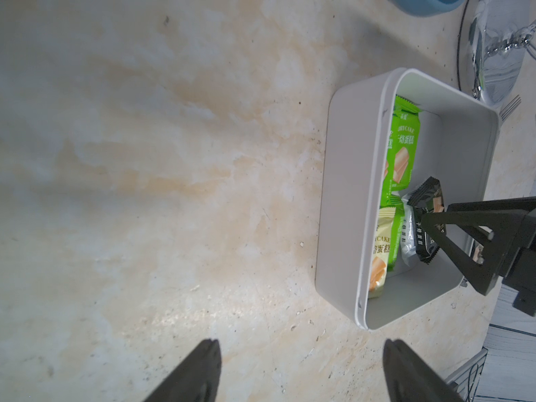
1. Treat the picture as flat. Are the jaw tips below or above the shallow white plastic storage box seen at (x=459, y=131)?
Below.
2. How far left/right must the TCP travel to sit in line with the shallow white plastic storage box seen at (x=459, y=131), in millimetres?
Right 180 millimeters.
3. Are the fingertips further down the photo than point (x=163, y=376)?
No.
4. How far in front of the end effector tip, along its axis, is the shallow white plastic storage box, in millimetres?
195 millimeters.
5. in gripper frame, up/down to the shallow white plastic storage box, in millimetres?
Up 50 millimeters.
